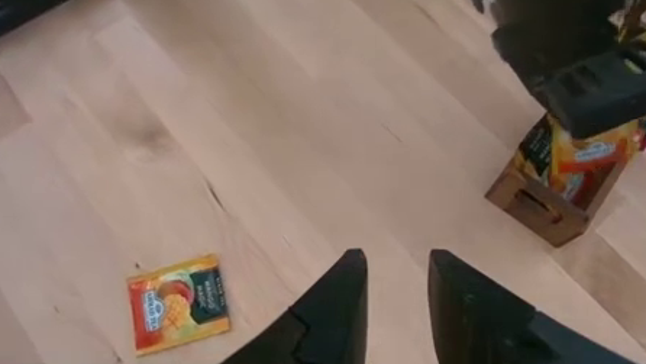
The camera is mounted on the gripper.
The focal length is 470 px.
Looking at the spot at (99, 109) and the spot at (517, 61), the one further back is the spot at (99, 109).
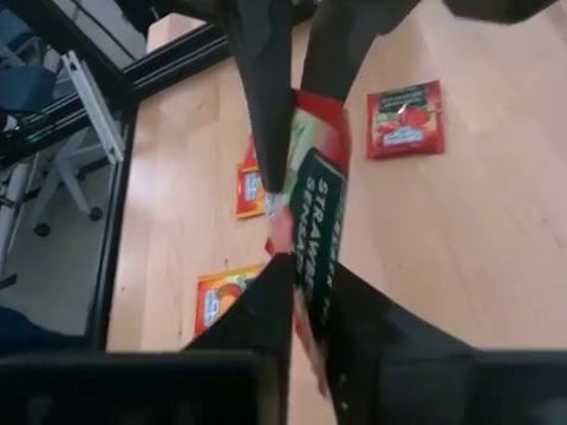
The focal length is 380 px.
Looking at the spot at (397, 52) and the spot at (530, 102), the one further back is the spot at (397, 52).
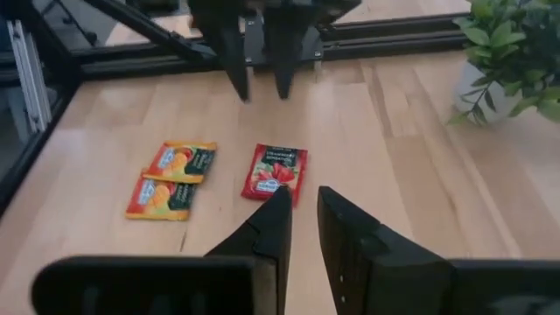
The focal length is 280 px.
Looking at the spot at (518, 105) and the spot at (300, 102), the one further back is the spot at (300, 102).
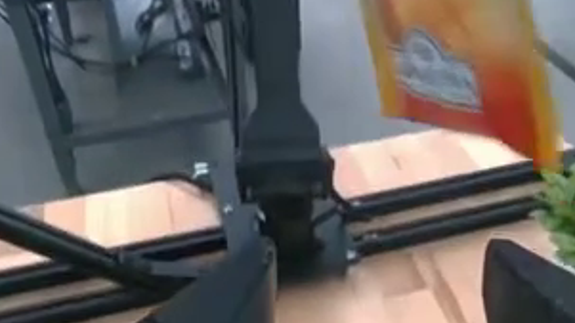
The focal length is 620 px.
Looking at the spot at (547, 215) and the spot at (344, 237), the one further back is the spot at (344, 237).
